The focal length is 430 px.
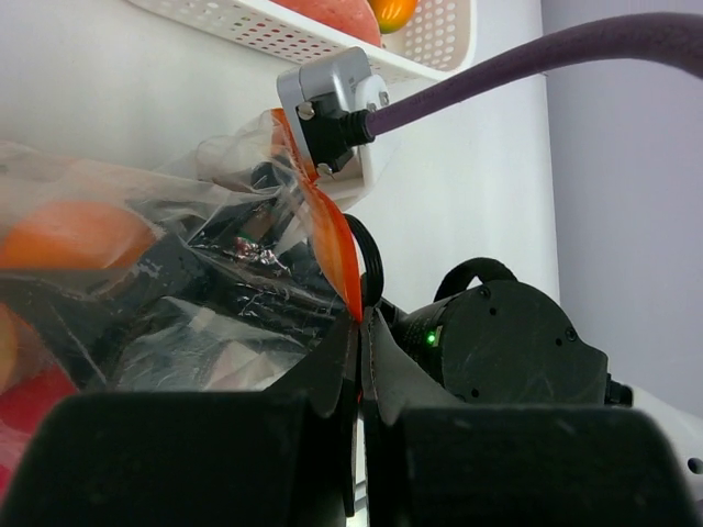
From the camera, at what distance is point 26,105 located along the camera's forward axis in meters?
0.244

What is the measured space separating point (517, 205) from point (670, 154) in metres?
0.243

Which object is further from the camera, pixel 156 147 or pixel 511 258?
pixel 511 258

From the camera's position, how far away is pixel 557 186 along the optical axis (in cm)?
75.6

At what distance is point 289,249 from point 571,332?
0.328 ft

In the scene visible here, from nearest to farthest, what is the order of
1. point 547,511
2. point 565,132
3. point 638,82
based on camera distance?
point 547,511 < point 638,82 < point 565,132

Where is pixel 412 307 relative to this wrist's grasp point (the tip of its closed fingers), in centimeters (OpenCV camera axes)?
(5.9, 2.8, 31.5)

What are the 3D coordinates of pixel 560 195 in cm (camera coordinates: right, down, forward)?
(35.9, -12.1, 75.2)

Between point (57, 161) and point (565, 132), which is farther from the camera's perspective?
point (565, 132)

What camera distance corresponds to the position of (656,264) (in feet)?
2.156

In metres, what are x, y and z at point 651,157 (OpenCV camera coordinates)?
(0.454, -0.164, 0.653)

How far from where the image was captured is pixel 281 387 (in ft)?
0.269

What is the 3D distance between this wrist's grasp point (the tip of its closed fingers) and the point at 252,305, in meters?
0.039

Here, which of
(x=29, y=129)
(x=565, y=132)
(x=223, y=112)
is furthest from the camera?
(x=565, y=132)

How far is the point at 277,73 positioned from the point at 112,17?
0.124 m

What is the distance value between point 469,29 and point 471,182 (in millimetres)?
193

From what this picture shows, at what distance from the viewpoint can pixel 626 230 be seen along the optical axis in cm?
68.3

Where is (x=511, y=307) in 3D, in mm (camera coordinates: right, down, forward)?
(50, 14, 138)

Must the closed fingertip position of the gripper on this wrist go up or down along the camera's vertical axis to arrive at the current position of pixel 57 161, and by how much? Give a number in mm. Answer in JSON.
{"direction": "up", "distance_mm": 80}

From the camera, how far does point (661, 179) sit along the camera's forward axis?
0.645 m

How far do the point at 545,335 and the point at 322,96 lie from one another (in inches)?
4.14

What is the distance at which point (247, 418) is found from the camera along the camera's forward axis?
0.110 feet

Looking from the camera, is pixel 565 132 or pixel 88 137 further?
pixel 565 132

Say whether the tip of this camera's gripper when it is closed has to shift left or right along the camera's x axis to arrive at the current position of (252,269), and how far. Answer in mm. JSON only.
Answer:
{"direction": "left", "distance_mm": 38}

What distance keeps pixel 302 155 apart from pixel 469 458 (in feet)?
0.432

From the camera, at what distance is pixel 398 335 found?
17.0 cm

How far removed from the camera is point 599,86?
70.0cm
